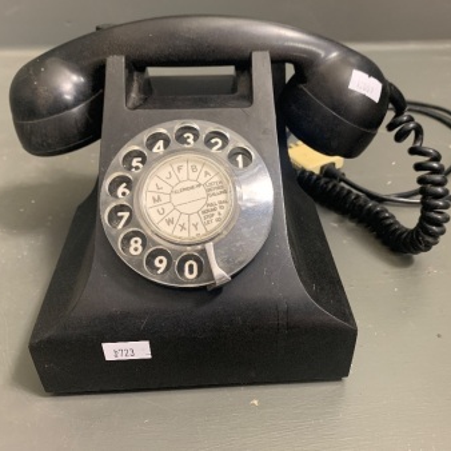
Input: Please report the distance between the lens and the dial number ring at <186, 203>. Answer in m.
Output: 0.495 meters.
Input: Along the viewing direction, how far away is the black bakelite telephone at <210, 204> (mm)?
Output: 497 millimeters.
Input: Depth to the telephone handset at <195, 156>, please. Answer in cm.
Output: 50.7 centimeters.
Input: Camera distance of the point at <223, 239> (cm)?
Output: 49.3 centimeters.
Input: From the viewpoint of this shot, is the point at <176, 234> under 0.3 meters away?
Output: No.
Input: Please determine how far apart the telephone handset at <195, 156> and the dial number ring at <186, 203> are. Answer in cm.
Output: 2.7 centimeters.
